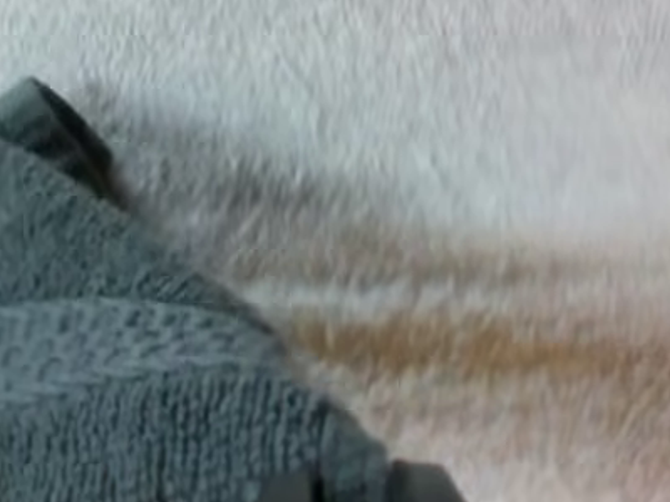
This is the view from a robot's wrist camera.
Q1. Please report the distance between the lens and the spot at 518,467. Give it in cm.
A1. Depth: 27.5 cm.

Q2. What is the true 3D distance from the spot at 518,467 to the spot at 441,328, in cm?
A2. About 4.2 cm apart.

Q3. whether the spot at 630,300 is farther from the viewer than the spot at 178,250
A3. no

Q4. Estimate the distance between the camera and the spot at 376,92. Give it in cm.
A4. About 29.7 cm from the camera.

